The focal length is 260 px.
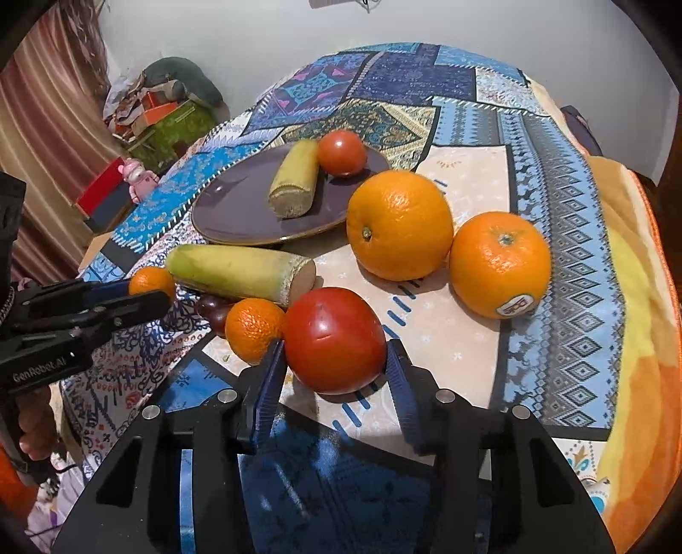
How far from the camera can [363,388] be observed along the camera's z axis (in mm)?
125

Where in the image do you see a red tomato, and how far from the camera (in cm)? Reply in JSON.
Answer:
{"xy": [334, 338], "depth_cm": 10.2}

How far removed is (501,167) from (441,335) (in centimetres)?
16.7

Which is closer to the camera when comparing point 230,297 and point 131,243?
point 230,297

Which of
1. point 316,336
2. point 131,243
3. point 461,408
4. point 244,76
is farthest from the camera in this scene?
point 244,76

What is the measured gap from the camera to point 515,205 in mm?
161

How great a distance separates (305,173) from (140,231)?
0.822 feet

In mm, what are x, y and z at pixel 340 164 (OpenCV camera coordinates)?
(7, -105, 218)

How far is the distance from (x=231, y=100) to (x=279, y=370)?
173.3 centimetres

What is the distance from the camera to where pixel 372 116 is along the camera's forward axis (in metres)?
0.31

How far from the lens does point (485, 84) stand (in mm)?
290

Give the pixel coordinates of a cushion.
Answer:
[183,74]

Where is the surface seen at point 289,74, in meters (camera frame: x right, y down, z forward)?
(-0.114, -0.546, 0.527)

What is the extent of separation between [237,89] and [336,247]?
1.60m

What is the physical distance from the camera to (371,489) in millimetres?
92

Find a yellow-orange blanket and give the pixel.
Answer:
[631,298]

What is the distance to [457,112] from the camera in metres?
0.28

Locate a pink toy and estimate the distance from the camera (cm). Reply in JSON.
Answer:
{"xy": [138, 176], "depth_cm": 72.4}

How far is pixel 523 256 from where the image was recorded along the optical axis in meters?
0.11

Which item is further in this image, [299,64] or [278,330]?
[299,64]

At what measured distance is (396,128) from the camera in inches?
11.48
